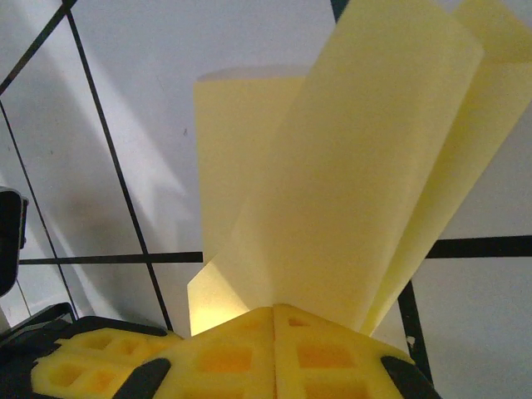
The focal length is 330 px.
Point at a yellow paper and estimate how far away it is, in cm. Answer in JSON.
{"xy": [338, 183], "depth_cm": 7.2}
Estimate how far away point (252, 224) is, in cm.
8.9
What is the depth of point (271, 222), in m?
0.08
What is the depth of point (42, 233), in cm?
19.8
